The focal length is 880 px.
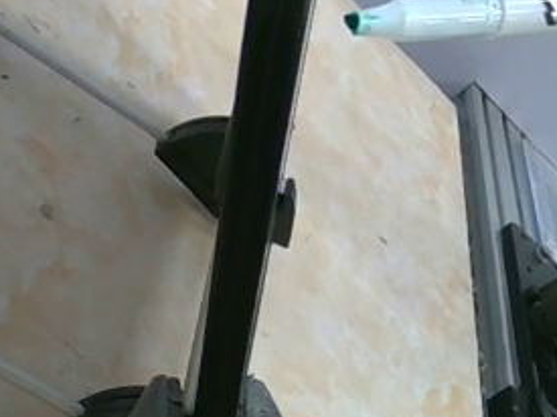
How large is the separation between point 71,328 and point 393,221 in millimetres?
290

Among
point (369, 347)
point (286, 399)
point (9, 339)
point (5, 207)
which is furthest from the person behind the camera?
point (369, 347)

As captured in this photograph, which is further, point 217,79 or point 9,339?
point 217,79

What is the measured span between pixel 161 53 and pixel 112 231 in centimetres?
14.1

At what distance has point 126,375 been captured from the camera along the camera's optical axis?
0.298 m

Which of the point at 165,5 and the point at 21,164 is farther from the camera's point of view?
the point at 165,5

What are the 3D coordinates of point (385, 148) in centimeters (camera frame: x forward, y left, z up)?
(60.1, -7.0, 3.9)

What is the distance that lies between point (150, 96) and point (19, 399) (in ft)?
0.646

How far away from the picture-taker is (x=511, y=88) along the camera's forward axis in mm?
851

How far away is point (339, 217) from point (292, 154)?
4.4 centimetres

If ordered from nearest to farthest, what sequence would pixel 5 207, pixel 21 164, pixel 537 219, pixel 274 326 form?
pixel 5 207 < pixel 21 164 < pixel 274 326 < pixel 537 219

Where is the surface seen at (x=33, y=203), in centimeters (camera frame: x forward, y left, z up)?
(31.3, 9.0, 0.2)

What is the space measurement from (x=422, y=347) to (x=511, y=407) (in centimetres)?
7.3

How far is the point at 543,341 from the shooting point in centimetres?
57.0

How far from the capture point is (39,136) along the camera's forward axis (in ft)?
1.108

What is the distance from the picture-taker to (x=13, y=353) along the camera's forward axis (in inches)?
10.51

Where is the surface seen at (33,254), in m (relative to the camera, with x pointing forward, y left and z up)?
(0.299, 0.086, -0.016)

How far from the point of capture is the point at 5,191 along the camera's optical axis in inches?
12.03

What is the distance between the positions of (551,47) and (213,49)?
17.16 inches

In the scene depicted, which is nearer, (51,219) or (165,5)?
(51,219)

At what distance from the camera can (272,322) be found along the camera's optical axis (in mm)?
384

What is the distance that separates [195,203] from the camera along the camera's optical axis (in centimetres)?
39.3

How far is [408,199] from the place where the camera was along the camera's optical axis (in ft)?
1.898
